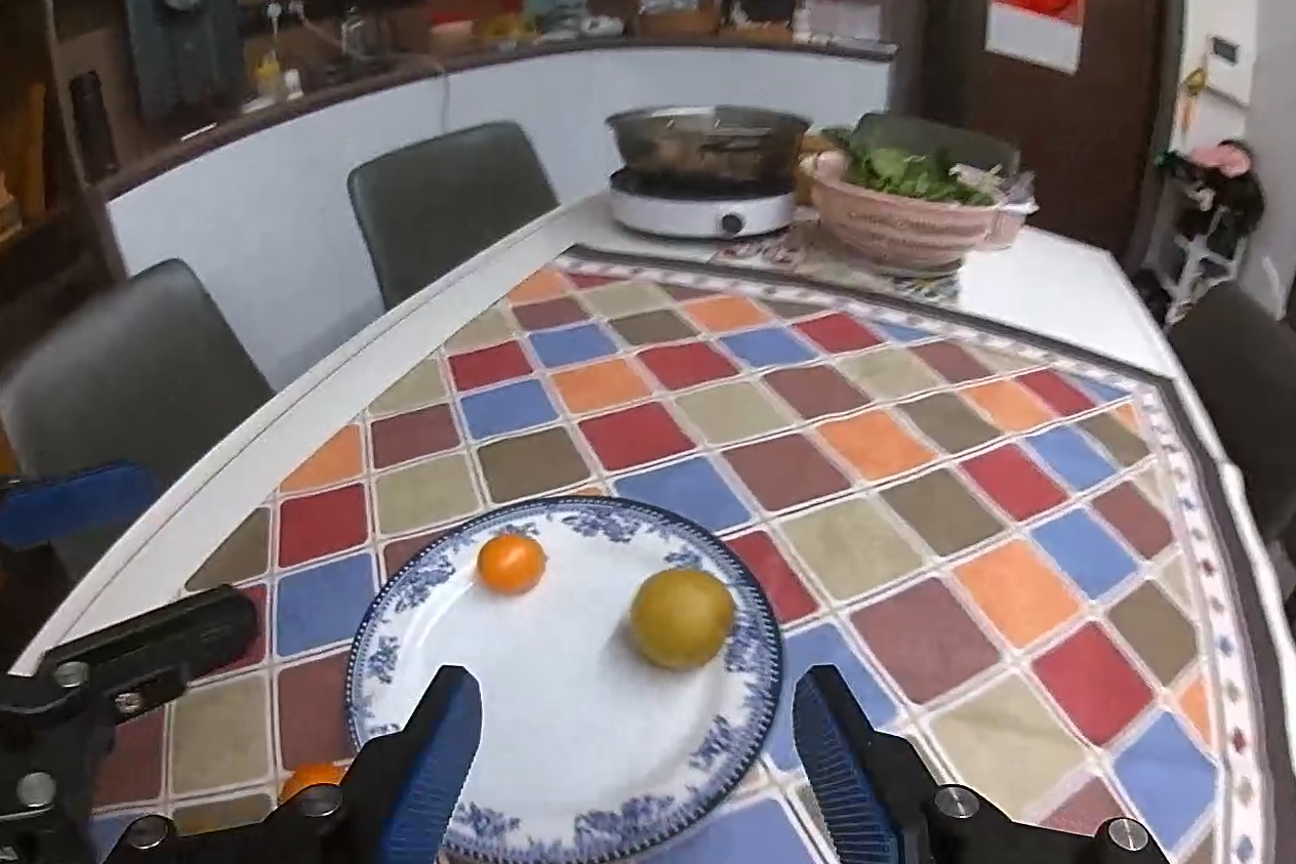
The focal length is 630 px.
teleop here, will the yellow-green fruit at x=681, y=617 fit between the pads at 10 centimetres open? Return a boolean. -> True
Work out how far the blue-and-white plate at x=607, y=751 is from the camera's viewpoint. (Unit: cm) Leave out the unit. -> 26.9
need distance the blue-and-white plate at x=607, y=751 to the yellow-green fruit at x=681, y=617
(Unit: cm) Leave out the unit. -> 7.0
